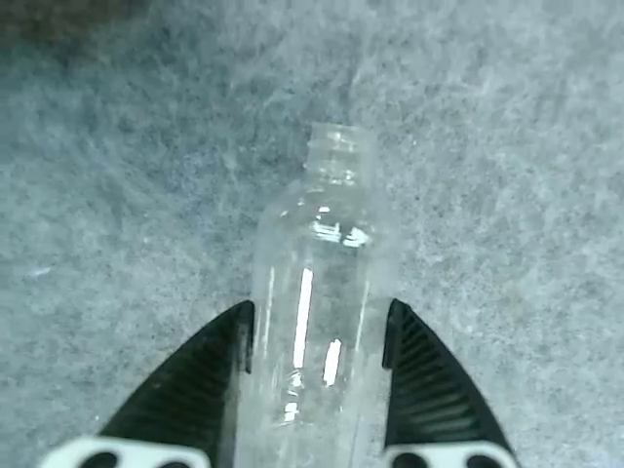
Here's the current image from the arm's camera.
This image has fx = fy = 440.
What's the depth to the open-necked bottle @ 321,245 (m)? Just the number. 0.133
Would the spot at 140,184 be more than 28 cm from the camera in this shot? No
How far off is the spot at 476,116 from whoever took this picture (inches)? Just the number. 5.0
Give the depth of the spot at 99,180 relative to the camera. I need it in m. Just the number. 0.135
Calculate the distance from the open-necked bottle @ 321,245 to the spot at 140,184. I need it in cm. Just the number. 5.8
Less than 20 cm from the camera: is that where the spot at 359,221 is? Yes
